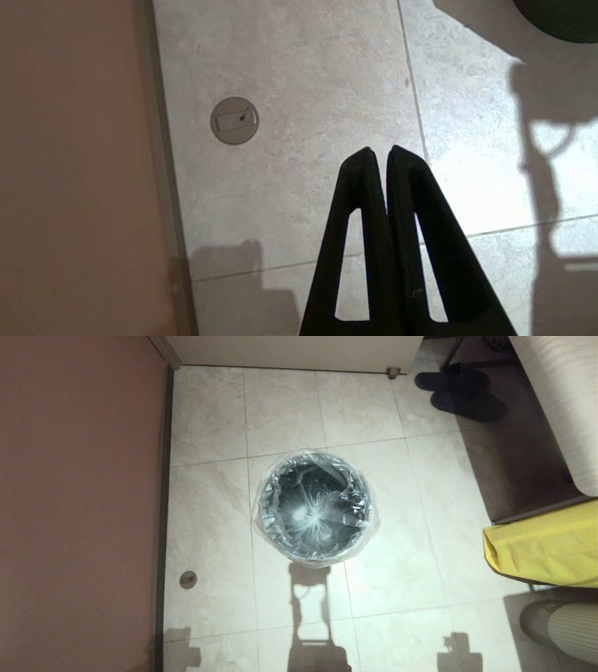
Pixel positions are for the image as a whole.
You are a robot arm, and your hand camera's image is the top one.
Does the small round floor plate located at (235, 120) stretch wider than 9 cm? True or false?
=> False
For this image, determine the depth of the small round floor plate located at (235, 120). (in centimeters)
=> 62.6 cm
